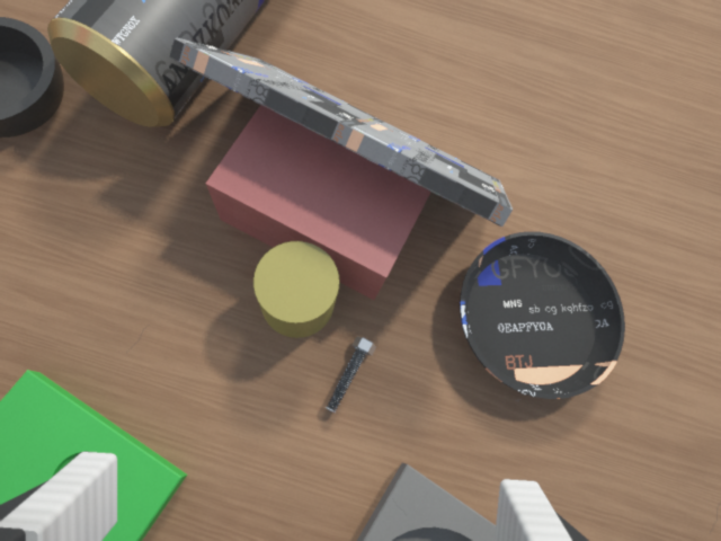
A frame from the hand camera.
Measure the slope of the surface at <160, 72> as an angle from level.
60 deg
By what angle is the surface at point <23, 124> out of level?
79 deg
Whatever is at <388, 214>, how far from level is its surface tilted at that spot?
0 deg
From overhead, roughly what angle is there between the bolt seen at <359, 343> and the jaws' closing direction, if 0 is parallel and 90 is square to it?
66 deg
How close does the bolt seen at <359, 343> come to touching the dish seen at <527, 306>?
1.4 inches
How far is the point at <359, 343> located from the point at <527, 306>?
3.0 inches
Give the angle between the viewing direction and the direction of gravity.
18 deg
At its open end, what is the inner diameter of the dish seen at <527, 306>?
2.6 inches
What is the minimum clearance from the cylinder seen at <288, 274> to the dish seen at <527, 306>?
2.0 inches
